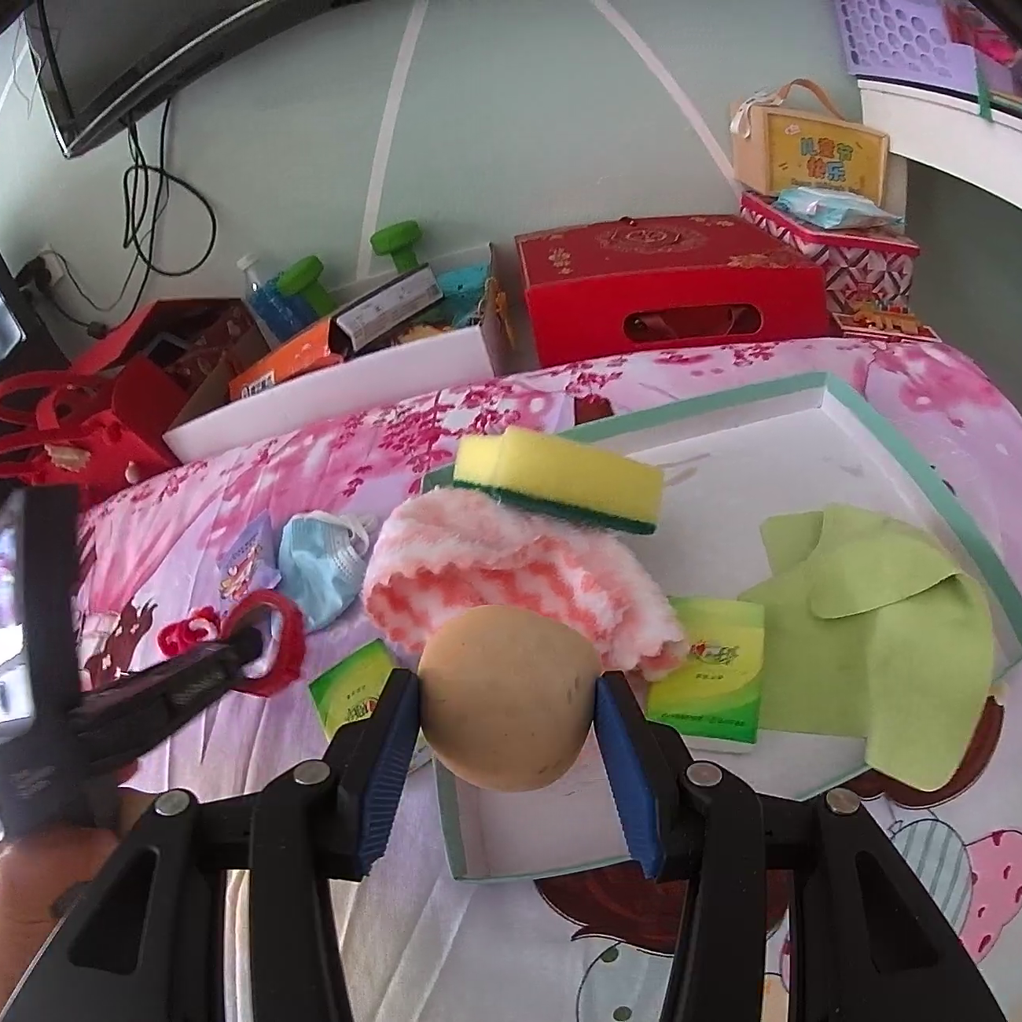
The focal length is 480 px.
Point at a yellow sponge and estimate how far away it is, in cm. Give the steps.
Position in the image: (542, 473)
Edges: (550, 513), (569, 439)
Size in the image = √((569 - 550)² + (513 - 439)²) = 76 px
Actual size ≈ 3.0 cm
Depth = focal length · actual size / size in the image = 480 · 3.0 / 76 = 18.9 cm
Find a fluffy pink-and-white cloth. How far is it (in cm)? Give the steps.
Position in the image: (451, 551)
Edges: (369, 563), (663, 594)
Size in the image = √((663 - 369)² + (594 - 563)²) = 296 px
Actual size ≈ 11.1 cm
Depth = focal length · actual size / size in the image = 480 · 11.1 / 296 = 18.0 cm
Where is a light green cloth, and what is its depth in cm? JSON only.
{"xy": [879, 647], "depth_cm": 14.9}
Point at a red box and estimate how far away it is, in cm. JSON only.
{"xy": [626, 285], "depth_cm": 40.7}
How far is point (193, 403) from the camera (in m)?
0.532
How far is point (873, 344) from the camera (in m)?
0.318
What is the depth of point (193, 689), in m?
0.139
